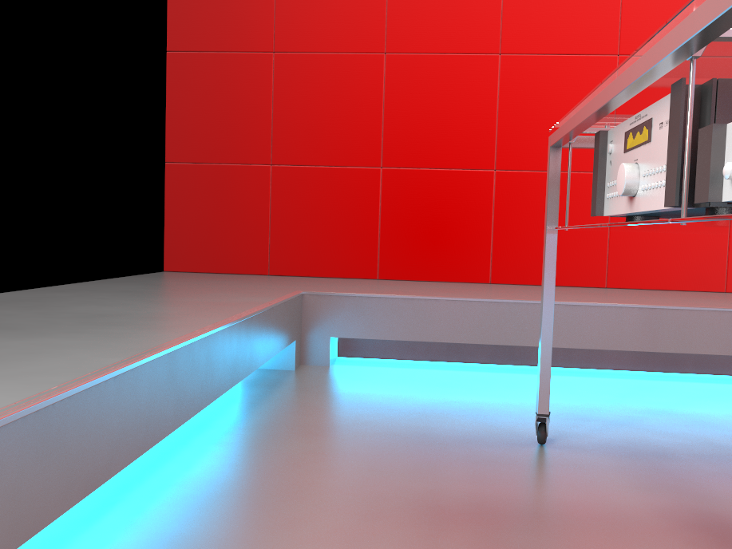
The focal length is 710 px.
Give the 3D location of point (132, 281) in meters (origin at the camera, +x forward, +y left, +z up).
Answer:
(2.65, 0.87, -0.03)

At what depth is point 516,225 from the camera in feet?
10.2

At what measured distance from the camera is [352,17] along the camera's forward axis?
3.13 m

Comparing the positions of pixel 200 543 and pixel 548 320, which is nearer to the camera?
pixel 200 543

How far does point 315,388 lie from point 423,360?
624 mm

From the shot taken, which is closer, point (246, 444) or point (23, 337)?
point (23, 337)

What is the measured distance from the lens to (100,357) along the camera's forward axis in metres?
1.09

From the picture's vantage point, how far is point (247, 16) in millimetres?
3172

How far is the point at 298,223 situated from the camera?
3201 millimetres

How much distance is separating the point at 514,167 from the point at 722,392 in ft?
4.32

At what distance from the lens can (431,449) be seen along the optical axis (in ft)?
4.93

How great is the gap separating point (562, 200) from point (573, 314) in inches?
35.6

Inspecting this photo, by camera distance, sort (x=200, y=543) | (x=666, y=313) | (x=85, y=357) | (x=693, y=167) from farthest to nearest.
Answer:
(x=666, y=313), (x=85, y=357), (x=200, y=543), (x=693, y=167)

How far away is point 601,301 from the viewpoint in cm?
242

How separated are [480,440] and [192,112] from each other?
2237 millimetres

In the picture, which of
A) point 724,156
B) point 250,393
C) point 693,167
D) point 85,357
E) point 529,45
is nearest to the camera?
point 724,156

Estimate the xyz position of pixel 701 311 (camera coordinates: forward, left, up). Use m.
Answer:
(2.28, -1.08, -0.12)

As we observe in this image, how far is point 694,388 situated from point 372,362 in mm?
1053

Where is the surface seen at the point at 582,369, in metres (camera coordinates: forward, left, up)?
(2.49, -0.76, -0.34)

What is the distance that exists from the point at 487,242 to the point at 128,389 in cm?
228

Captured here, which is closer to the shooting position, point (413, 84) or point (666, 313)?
point (666, 313)

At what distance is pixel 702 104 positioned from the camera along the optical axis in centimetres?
81

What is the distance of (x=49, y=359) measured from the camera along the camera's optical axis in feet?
3.50
